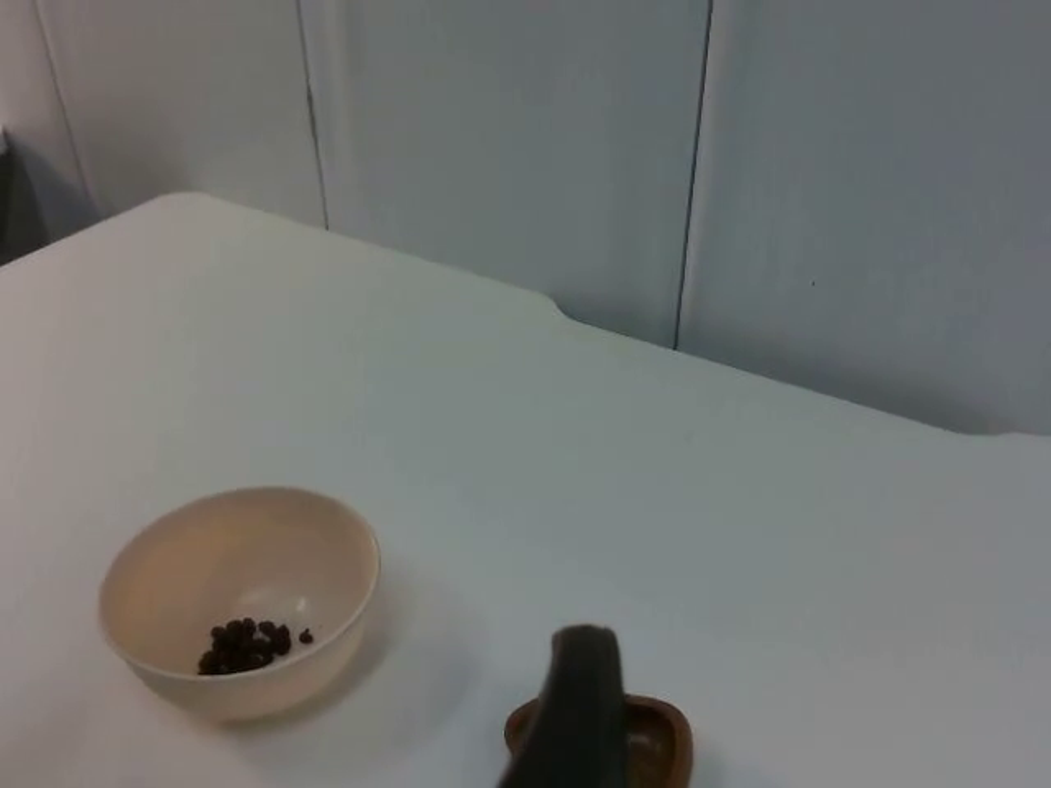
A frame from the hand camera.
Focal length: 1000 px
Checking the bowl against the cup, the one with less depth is the cup.
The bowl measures 142mm across.
